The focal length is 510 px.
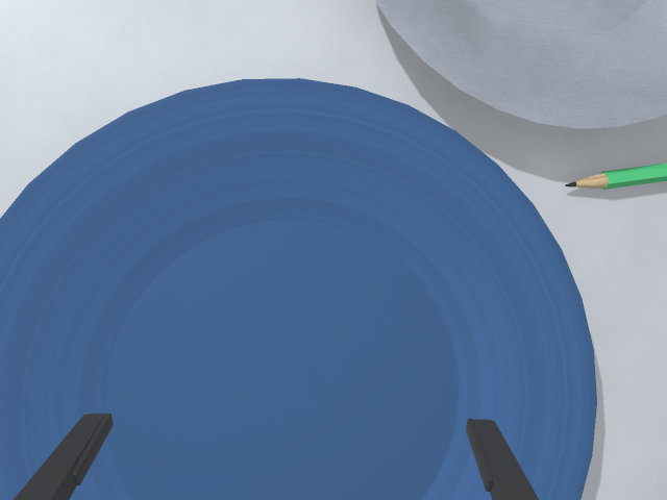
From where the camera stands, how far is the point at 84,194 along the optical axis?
0.20 metres

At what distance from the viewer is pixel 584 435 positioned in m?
0.22

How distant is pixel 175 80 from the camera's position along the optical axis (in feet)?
0.72

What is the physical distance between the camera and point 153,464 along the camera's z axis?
21.2cm

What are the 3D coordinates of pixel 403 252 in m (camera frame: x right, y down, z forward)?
(0.031, 0.001, 0.226)

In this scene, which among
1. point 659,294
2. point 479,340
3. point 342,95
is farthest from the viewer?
point 659,294

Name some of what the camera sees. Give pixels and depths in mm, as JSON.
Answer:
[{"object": "plate", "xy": [288, 306], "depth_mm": 220}]

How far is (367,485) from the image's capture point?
22.4 centimetres

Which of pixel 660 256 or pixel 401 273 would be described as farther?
pixel 660 256

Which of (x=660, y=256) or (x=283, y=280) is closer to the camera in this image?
(x=283, y=280)

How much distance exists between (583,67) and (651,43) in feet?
0.12

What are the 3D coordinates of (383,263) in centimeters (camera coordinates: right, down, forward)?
(2.2, 0.6, 22.6)

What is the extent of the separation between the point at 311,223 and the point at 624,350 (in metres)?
0.16

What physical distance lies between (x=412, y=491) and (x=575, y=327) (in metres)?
0.10

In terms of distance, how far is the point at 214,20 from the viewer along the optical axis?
222 mm

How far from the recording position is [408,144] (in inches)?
8.45

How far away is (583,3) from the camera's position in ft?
0.79

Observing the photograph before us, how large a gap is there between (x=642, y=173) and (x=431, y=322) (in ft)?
0.40
